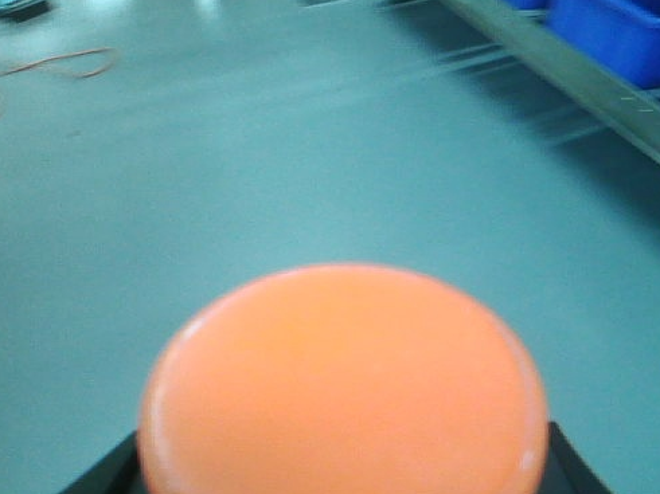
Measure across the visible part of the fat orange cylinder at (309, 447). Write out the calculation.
Physical size ≈ 4.8 cm
Edges: (139, 447), (546, 447)
Apparent size = 546 − 139 = 407 px
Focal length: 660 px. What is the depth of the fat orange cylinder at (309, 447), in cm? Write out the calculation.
Depth = focal length × physical size ÷ apparent size = 660 × 4.8 ÷ 407 = 7.8 cm
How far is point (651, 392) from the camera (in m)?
1.359
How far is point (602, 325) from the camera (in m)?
1.477
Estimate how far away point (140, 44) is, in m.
2.287
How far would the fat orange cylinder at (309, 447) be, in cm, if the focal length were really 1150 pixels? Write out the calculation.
Depth = focal length × physical size ÷ apparent size = 1150 × 4.8 ÷ 407 = 13.6 cm
